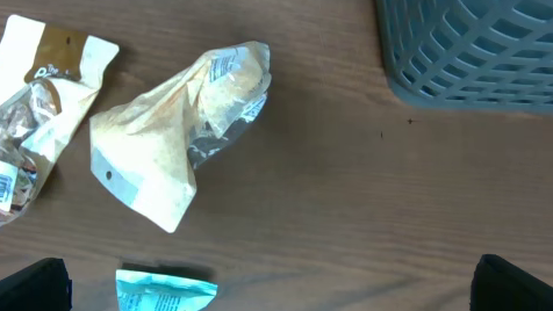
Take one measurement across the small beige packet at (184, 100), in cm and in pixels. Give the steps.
Actual size ≈ 17.0 cm
Endpoints: (116, 197), (222, 49)
Size in the image = sqrt((222 - 116)^2 + (197 - 49)^2) = 182 px
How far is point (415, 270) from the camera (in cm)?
35.8
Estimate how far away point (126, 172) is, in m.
0.32
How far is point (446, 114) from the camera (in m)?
0.41
